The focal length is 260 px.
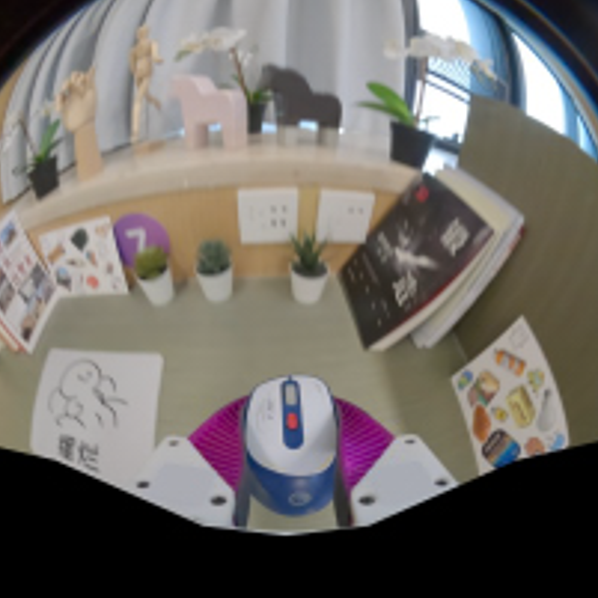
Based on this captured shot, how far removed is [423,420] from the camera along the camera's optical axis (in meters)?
0.289

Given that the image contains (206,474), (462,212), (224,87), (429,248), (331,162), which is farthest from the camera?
(224,87)

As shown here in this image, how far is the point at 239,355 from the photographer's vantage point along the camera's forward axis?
0.344 m

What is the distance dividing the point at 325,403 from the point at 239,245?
328 millimetres

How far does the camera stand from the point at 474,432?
0.261 m

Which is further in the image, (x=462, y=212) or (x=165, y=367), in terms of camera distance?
(x=165, y=367)

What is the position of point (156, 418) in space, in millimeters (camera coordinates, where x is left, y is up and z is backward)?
(176, -149, -263)

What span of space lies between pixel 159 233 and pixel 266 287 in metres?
0.203

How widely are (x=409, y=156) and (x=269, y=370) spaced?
403 millimetres

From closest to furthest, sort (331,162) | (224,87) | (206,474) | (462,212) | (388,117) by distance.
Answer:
1. (206,474)
2. (462,212)
3. (331,162)
4. (224,87)
5. (388,117)

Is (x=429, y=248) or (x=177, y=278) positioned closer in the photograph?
(x=429, y=248)

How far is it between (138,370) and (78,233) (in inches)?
10.67

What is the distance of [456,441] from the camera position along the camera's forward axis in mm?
262

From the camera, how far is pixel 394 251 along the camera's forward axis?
363mm

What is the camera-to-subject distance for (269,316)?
0.397 metres

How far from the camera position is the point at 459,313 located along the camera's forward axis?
0.327m

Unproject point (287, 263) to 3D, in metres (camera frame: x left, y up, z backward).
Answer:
(0.020, 0.062, -0.446)

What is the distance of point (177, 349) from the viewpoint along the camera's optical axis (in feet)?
1.113

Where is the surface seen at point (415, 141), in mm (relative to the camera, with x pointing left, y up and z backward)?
(-194, 257, -336)

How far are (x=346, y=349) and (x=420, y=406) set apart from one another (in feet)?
0.448

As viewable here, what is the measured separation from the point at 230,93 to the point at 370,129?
0.519 m

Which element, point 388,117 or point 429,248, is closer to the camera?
point 429,248

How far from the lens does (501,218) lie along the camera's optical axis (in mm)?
226
